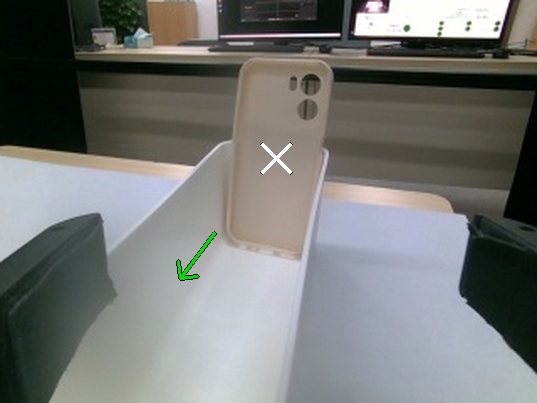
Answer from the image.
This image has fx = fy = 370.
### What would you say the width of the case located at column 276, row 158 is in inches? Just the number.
3.2

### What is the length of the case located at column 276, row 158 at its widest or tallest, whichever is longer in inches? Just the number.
6.6

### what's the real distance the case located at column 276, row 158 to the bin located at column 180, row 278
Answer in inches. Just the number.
5.4

